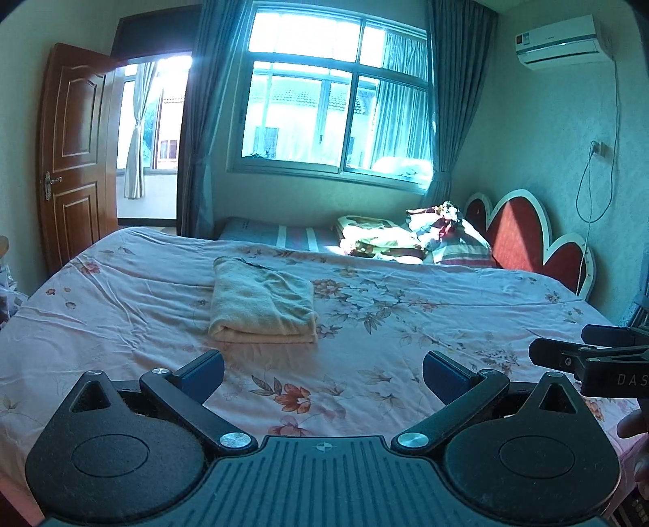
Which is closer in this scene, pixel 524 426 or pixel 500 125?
pixel 524 426

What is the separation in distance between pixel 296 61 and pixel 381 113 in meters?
0.854

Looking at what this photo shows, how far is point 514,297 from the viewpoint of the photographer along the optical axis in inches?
35.63

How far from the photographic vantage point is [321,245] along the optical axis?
2.042 meters

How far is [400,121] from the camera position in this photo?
91.63 inches

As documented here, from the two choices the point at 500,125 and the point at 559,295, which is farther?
the point at 500,125

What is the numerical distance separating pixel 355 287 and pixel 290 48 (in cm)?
224.8

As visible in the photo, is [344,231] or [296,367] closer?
[296,367]

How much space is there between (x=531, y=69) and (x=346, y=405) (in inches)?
100.57

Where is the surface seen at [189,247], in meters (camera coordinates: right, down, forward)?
(-0.431, -0.105, 0.897)

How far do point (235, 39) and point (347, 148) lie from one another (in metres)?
1.307

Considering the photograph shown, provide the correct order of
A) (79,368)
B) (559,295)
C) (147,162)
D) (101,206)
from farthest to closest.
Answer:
(147,162), (101,206), (559,295), (79,368)

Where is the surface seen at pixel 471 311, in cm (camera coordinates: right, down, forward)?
(41.5, 8.8, 78.3)

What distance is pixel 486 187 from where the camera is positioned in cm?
225.0

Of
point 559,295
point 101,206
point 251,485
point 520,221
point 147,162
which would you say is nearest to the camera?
point 251,485

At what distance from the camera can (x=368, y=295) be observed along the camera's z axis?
0.793 metres

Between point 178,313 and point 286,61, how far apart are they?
226.4 cm

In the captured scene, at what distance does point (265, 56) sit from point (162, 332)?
7.669 feet

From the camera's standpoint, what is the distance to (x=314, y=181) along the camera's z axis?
2.325m

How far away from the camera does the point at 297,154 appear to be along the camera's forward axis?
239.7 cm

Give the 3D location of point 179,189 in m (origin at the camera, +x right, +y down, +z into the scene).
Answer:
(-1.165, -0.728, 2.162)

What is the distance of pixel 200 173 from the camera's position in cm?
204.6

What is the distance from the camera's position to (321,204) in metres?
2.400
